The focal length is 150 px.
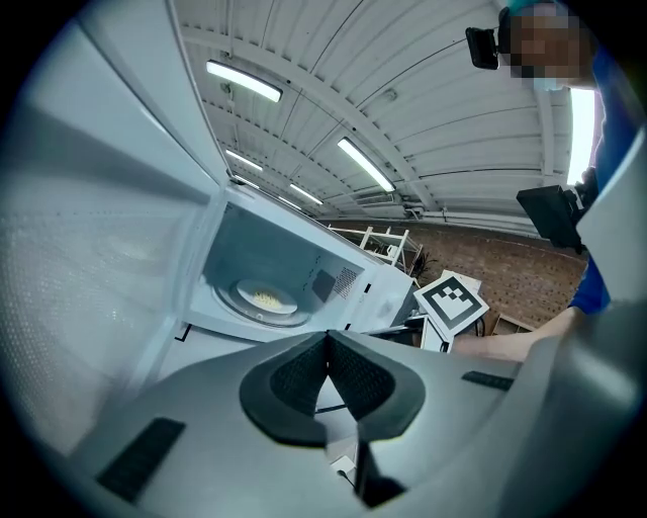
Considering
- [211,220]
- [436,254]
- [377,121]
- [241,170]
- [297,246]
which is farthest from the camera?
[241,170]

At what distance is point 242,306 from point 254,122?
12.890 feet

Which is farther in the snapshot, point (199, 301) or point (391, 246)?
point (391, 246)

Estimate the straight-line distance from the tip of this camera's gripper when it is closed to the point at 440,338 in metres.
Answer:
0.106

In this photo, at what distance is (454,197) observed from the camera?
2155mm

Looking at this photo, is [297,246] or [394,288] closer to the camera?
[394,288]

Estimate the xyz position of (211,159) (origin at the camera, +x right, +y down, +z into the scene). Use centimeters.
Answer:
(-9.1, -8.0, 9.4)

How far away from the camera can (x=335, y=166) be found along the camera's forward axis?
3149mm

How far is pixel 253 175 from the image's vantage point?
4321mm

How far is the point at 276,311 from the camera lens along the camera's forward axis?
299mm

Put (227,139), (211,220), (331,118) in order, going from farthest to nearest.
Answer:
(227,139) > (331,118) > (211,220)

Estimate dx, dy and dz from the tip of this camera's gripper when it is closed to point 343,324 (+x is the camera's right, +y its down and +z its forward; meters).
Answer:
(0.034, 0.096, 0.216)

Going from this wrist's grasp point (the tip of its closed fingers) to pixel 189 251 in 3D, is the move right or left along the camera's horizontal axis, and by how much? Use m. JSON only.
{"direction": "left", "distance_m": 0.162}

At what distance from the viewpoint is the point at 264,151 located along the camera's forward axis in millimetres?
3460

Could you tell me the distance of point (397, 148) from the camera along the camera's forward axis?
6.145ft

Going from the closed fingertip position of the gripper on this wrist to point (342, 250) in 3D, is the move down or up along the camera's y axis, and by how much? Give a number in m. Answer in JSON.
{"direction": "up", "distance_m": 0.068}

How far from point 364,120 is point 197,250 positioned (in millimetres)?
2401

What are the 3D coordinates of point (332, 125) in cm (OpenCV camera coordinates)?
(12.0, -211.9, 200.0)

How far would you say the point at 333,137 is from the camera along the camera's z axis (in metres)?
2.247

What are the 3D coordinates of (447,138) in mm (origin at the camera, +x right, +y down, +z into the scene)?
(1486, -1454, 1258)

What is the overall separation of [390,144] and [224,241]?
2.484 m

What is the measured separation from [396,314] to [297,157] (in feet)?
12.725

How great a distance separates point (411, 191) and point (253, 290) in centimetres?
336.6

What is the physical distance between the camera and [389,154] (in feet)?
6.135

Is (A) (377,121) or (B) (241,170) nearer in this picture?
(A) (377,121)

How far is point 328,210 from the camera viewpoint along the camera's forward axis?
15.690ft

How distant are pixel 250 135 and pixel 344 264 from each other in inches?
167.74
